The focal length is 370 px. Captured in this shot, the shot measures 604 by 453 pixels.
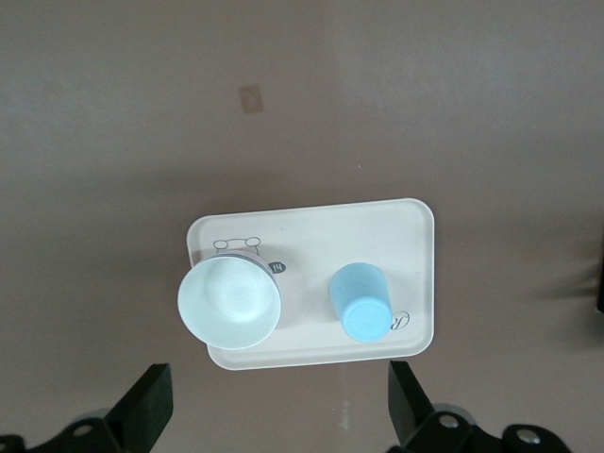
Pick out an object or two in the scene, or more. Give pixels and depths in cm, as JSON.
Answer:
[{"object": "beige tray", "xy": [311, 226], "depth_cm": 45.8}, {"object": "pale whitish cup", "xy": [229, 302], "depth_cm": 46.9}, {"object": "light blue cup", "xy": [360, 302], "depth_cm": 39.7}]

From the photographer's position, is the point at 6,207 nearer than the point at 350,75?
No

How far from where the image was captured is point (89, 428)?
10.3cm

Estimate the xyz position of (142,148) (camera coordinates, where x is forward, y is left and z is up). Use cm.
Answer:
(43.2, 19.3, 9.7)

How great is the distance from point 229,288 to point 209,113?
0.213 m

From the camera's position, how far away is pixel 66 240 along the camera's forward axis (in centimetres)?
46.3

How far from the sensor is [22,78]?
410 millimetres

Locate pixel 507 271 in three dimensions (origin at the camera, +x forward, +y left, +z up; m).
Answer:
(0.476, -0.265, -0.053)

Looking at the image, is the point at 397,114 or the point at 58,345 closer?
the point at 397,114

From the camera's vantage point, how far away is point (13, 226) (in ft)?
1.504

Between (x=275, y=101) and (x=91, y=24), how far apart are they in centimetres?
21.4

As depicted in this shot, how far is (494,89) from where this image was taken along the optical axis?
1.354 ft

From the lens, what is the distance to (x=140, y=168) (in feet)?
1.438

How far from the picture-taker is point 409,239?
46.1 cm

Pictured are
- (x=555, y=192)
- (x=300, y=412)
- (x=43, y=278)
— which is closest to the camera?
(x=555, y=192)

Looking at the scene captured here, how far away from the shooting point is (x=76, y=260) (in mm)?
471

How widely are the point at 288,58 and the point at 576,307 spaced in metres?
0.492

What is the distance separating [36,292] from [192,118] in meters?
0.318
